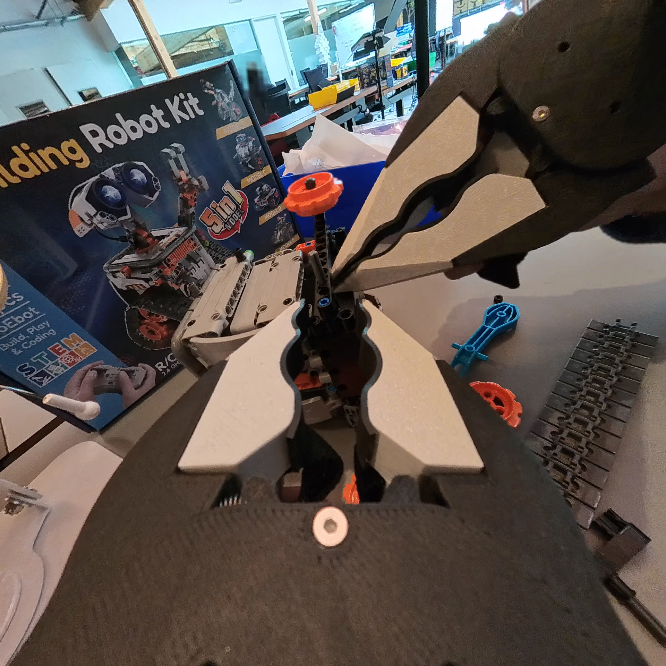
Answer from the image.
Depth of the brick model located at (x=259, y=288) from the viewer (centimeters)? 17.9 centimeters.
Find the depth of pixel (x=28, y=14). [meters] 4.544 meters.
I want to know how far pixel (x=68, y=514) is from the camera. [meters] 0.220 meters.
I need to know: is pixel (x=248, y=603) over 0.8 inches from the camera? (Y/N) Y.
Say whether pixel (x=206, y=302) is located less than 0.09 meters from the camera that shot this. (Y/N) N.
